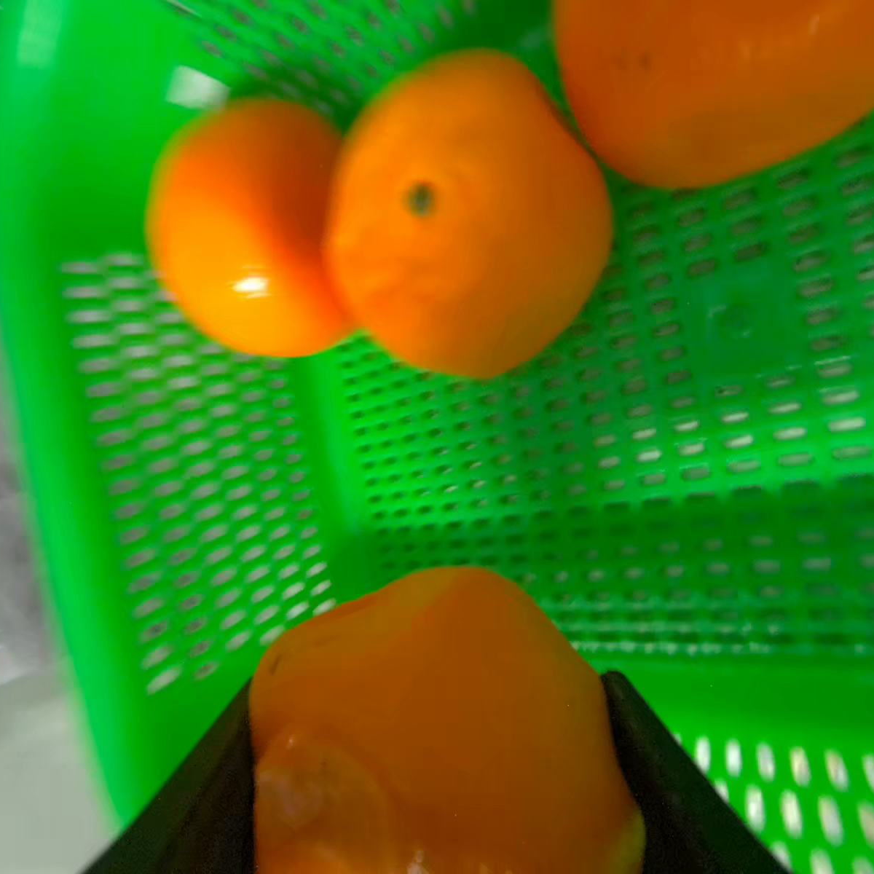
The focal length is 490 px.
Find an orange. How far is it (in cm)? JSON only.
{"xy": [470, 223], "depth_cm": 11.6}
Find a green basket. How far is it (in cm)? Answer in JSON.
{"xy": [810, 481], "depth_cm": 12.8}
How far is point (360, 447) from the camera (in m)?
0.198
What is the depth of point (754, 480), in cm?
13.4
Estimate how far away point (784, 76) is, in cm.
9.3
